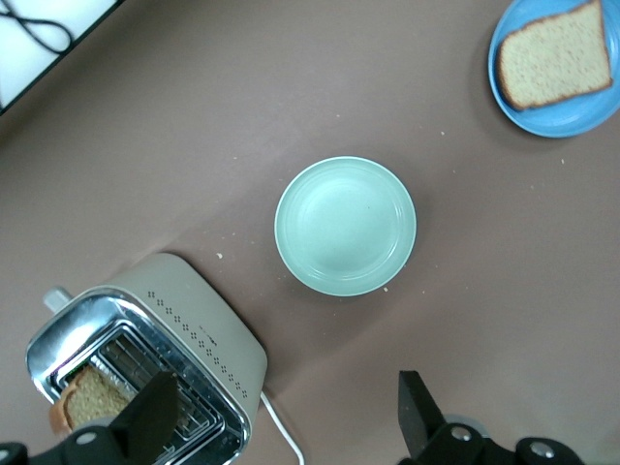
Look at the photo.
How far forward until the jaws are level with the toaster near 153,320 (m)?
0.224 m
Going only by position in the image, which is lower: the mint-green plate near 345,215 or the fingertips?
the fingertips
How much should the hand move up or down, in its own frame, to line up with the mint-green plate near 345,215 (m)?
0.059 m up
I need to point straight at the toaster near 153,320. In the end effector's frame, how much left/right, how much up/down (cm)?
15.8 cm to the left, then 4.5 cm down
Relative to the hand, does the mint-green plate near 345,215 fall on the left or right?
right
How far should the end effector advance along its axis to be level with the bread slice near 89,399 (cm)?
21.2 cm
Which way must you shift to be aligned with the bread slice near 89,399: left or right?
left
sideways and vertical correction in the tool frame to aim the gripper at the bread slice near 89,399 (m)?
0.223 m to the left, then 0.127 m down
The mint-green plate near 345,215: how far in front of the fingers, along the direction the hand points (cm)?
38.5 cm
